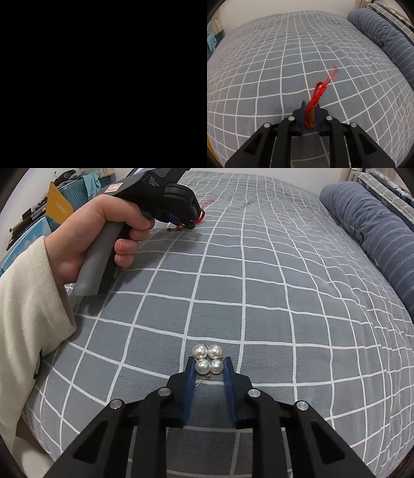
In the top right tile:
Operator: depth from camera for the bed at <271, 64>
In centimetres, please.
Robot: 17.4 centimetres
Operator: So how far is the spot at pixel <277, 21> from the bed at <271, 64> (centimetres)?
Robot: 52.1 centimetres
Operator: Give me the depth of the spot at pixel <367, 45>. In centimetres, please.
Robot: 32.3 centimetres
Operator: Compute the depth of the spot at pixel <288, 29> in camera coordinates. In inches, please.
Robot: 13.0 inches
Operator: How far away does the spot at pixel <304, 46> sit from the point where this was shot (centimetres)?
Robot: 22.8 centimetres
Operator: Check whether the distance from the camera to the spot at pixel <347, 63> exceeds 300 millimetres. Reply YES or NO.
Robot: NO
